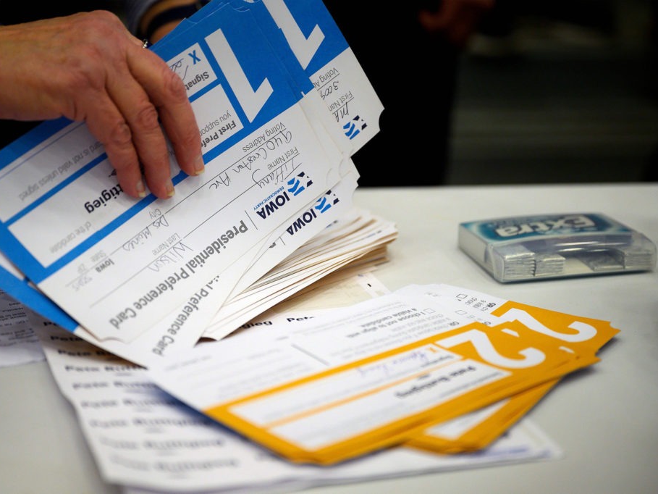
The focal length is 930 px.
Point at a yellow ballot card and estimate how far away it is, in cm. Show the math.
Pixel: (361, 375)
Endpoints: (161, 387), (591, 357)
Span in pixels = √((591 − 161)² + (387 − 357)²) = 431 px
Physical span ≈ 17.4 cm
Distance = focal length × physical span / span in pixels = 930 × 17.4 / 431 = 37.5 cm
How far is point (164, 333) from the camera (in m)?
0.41
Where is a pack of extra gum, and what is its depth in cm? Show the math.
Pixel: (555, 247)
Endpoints: (458, 244), (656, 248)
Span in pixels = √((656 − 458)² + (248 − 244)²) = 198 px
Physical span ≈ 10.4 cm
Distance = focal length × physical span / span in pixels = 930 × 10.4 / 198 = 48.8 cm
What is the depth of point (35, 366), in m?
0.40
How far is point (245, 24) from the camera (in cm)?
44.4
